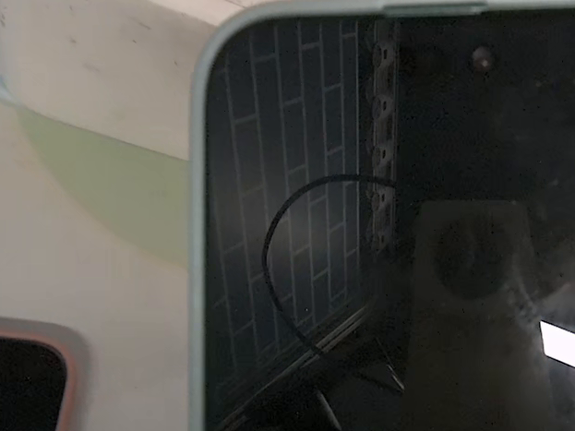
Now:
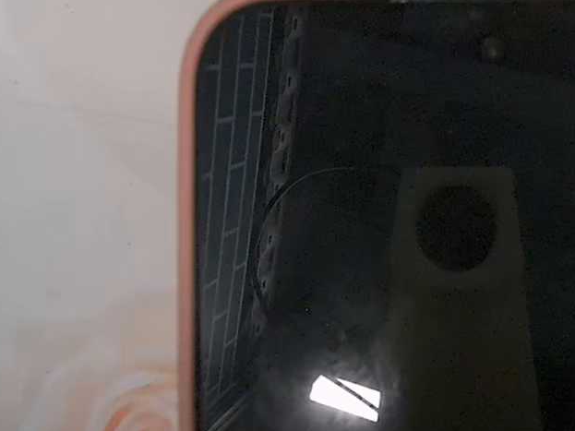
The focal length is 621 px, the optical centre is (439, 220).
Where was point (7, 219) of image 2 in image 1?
out of view
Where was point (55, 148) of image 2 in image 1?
out of view
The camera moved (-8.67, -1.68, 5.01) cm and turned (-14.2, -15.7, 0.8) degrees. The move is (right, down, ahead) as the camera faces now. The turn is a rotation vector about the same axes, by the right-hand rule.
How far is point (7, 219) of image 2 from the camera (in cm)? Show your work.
Match in image 1: out of view, so can't triangulate
Estimated depth ≈ 16.2 cm
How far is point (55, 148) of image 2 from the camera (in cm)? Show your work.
Match in image 1: out of view, so can't triangulate
Estimated depth ≈ 16.8 cm
